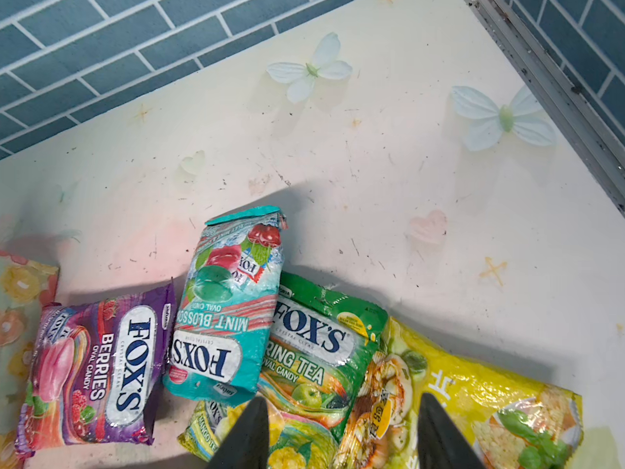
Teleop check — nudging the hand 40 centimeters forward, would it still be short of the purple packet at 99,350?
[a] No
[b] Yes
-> a
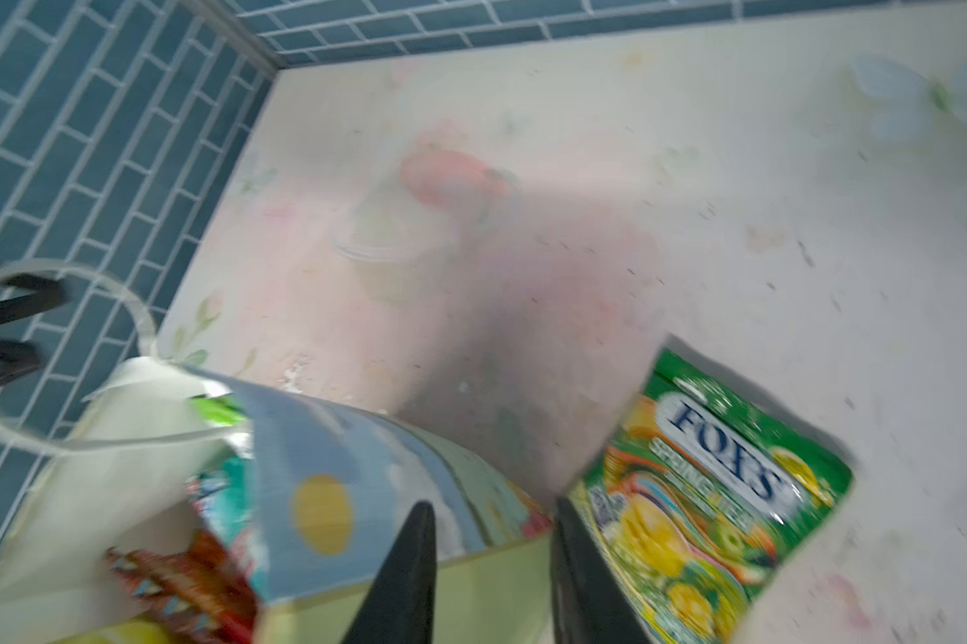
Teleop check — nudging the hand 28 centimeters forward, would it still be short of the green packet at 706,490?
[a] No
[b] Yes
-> a
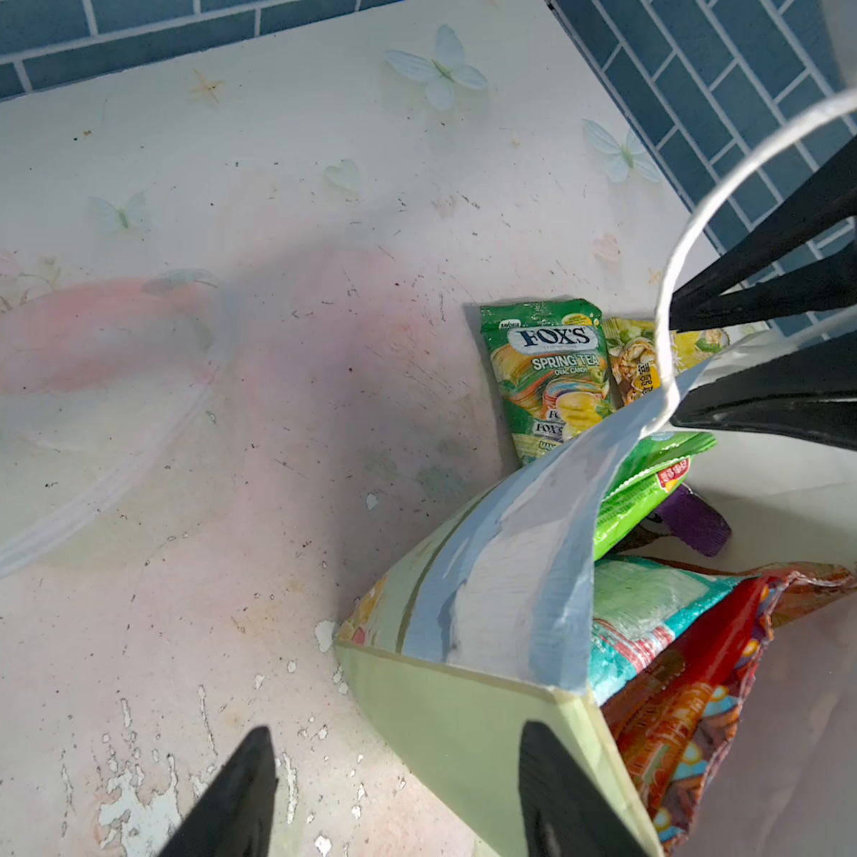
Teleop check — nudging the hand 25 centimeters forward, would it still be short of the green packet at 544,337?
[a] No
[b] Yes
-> b
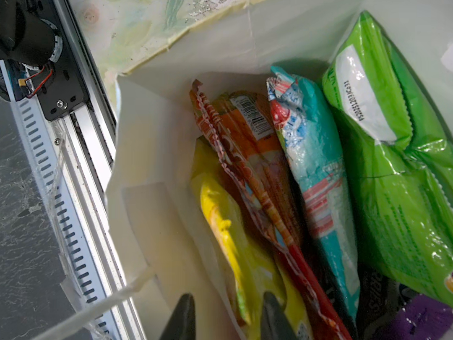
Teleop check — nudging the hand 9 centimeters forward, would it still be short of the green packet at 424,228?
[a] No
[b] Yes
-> a
